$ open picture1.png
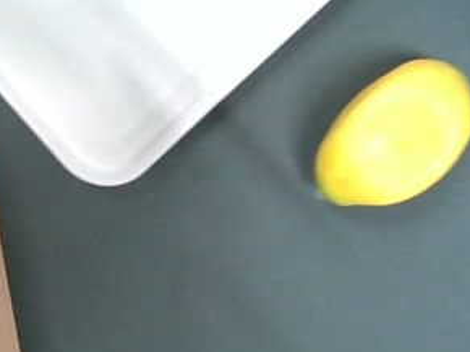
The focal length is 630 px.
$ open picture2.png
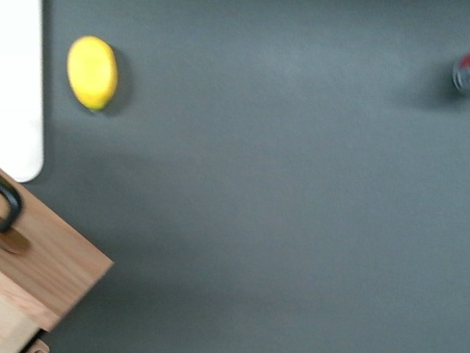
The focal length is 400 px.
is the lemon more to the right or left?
left
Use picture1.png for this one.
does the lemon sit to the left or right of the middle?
right
